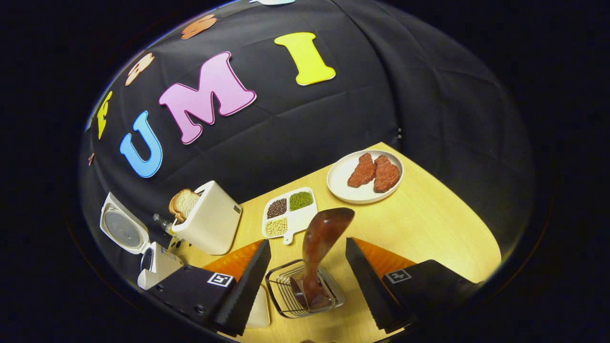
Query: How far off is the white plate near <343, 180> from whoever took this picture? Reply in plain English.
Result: Its depth is about 0.411m.
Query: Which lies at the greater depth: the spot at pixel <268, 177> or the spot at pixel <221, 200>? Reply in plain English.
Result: the spot at pixel <268, 177>
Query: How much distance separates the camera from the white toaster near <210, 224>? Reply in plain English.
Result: It's 0.334m away.
